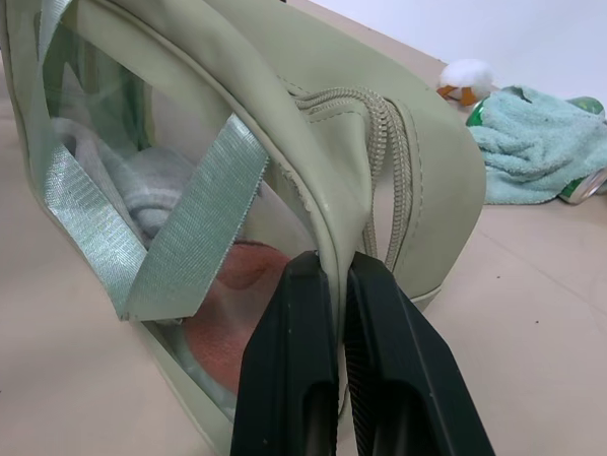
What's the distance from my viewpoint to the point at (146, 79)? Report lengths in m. 0.124 m
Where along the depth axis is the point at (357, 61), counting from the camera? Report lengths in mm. 127 mm
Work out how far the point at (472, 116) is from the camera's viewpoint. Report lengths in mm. 446 mm
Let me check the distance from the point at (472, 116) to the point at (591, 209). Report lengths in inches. 6.0 in
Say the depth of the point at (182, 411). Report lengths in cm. 18.7 cm
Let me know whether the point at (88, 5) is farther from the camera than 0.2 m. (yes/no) No
